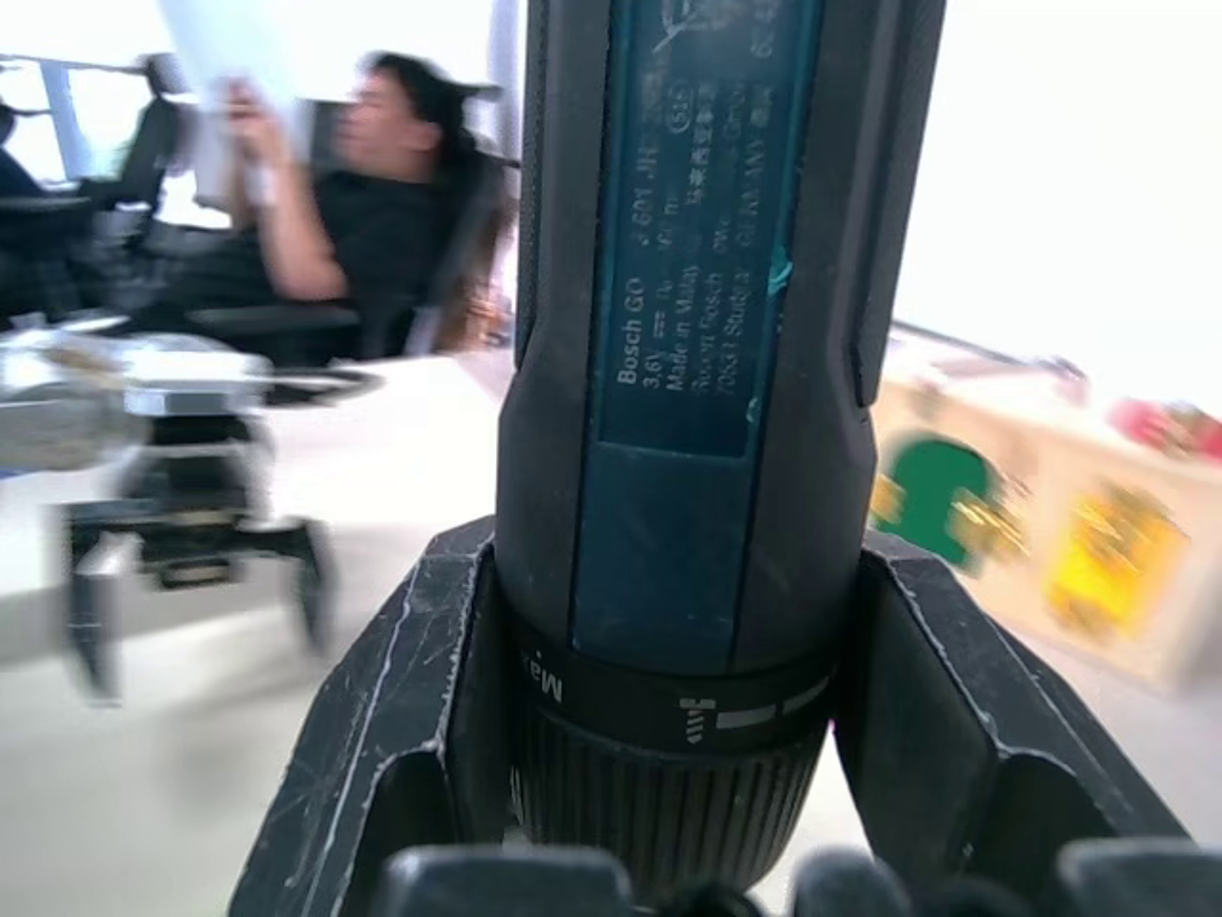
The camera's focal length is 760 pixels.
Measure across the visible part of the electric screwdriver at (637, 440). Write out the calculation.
Actual size ≈ 3.4 cm
Edges: (500, 431), (874, 457)
Apparent size = sqrt((874 - 500)^2 + (457 - 431)^2) = 375 px
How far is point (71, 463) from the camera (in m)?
0.350
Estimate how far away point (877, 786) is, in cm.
7.2
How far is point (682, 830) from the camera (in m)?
0.075
